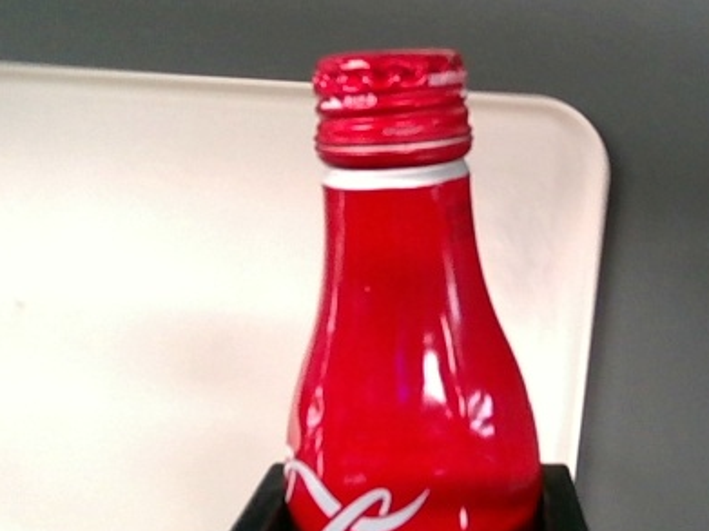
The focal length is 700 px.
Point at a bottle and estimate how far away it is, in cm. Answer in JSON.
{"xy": [412, 466], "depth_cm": 11.6}
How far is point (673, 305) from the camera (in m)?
0.329
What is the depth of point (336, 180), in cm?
11.6
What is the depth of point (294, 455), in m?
0.126
